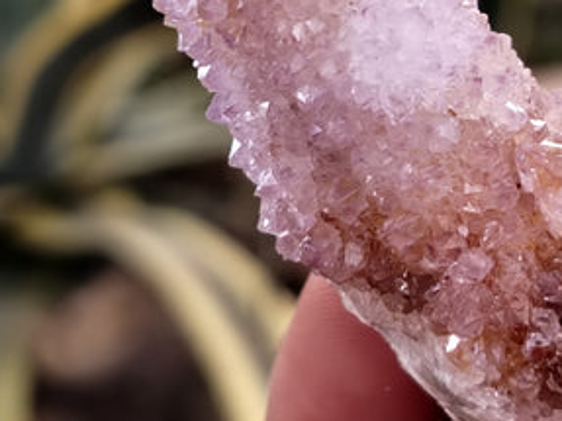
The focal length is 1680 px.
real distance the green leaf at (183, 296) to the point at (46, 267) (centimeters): 19
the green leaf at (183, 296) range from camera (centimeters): 108
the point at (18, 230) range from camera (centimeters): 123
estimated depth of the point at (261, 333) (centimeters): 106
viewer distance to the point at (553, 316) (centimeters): 64
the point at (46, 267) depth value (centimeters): 123
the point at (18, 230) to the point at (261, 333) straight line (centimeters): 26
